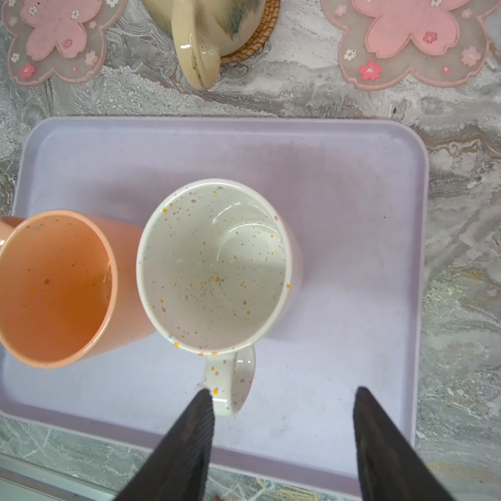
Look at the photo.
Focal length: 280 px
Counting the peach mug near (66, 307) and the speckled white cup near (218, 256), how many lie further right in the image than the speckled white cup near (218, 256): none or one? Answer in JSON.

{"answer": "none"}

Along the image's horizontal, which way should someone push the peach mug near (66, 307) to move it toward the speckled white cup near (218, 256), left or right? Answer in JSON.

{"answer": "right"}

